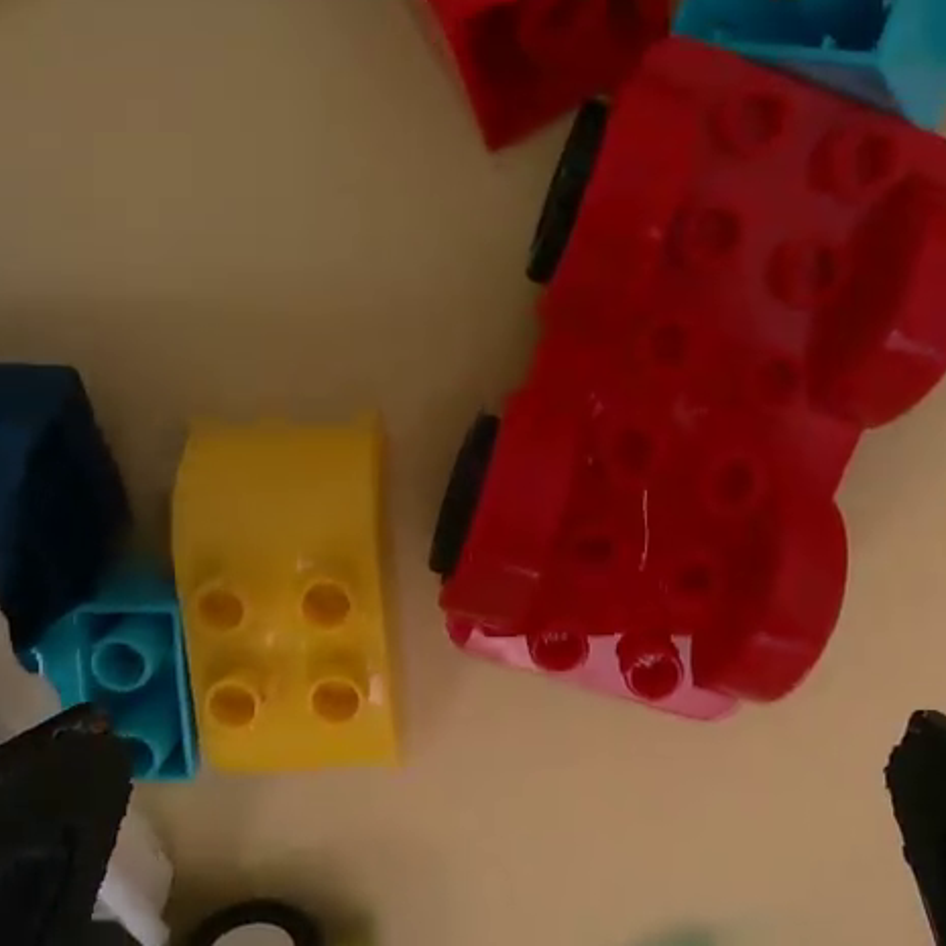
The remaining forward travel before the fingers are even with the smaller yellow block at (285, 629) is 1.2 in.
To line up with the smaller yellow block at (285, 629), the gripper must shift left.
